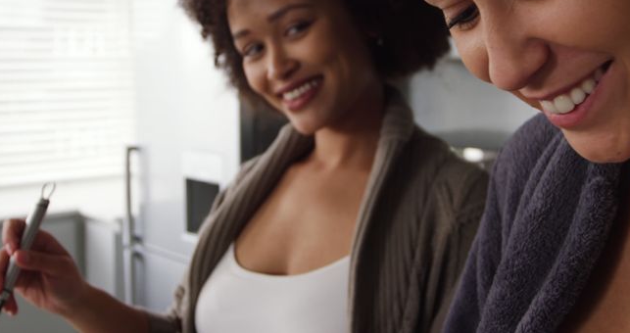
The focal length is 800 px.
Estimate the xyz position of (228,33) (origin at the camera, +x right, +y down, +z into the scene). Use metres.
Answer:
(-0.15, -0.23, 1.36)

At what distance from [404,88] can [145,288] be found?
1157 mm

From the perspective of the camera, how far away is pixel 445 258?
106 cm

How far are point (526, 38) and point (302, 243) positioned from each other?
0.72 metres

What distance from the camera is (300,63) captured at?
3.81 ft

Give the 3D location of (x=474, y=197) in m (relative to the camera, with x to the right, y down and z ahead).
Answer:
(0.21, 0.04, 1.08)

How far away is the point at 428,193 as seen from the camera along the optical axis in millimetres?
1111

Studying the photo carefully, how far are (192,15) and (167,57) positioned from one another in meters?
1.33

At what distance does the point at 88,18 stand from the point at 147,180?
37.7 inches

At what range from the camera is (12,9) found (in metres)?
3.16

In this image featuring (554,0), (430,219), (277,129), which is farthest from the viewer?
(277,129)

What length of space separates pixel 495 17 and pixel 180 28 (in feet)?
7.05

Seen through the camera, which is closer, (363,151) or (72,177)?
(363,151)

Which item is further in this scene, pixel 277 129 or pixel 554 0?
pixel 277 129

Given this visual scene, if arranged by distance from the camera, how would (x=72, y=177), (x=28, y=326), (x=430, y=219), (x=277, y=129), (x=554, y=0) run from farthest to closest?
(x=72, y=177)
(x=28, y=326)
(x=277, y=129)
(x=430, y=219)
(x=554, y=0)

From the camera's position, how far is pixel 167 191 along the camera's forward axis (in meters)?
2.72

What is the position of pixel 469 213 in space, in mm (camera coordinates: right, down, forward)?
(205, 61, 1065)

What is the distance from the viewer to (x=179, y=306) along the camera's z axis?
1.34 meters

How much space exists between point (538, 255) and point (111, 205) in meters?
2.56

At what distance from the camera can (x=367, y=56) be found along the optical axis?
4.07 feet

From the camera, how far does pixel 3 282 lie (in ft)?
3.70

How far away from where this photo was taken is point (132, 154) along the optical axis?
2881 millimetres
